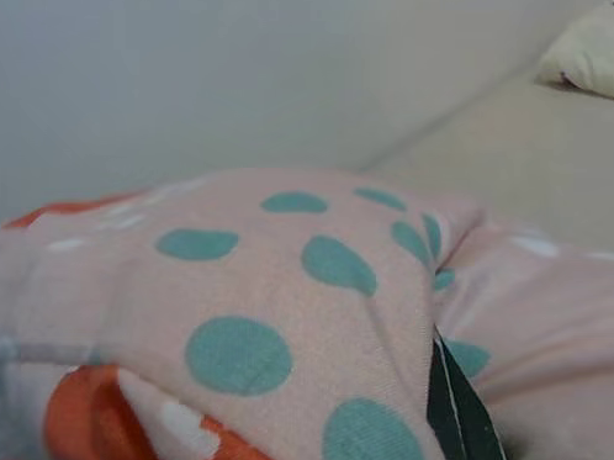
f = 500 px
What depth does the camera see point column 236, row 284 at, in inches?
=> 3.0 in from the camera.
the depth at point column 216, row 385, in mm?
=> That's 66 mm.
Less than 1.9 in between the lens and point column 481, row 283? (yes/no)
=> No
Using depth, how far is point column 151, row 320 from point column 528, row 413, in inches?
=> I'd say 2.5 in.
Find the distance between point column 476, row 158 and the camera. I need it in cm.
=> Its depth is about 91.1 cm.
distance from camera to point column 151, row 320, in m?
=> Around 0.076 m.
